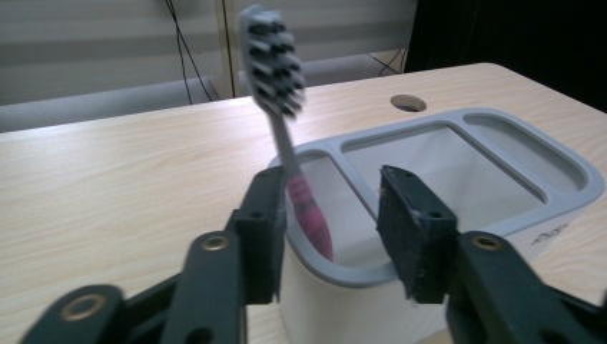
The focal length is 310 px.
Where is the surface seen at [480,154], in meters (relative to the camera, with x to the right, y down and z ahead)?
(0.094, -0.010, 0.165)

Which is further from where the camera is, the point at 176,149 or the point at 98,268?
the point at 176,149

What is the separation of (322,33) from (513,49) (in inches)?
32.32

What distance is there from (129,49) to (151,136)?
108.1 centimetres

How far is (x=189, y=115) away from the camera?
0.380 meters

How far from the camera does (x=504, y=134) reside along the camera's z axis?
0.589ft

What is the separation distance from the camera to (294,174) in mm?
106

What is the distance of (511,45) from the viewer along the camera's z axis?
1.004 m

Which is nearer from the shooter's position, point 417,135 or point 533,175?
point 533,175

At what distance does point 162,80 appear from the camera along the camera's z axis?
131.5 cm

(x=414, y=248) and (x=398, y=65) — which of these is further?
(x=398, y=65)

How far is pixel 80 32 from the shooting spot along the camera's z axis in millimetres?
1099

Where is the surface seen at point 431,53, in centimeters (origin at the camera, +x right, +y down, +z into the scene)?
(54.6, -50.6, 132.0)

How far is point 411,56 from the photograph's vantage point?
4.670 feet

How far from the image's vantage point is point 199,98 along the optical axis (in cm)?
146.3

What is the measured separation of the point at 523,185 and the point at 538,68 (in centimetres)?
106.5

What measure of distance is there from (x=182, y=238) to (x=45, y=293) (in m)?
0.091
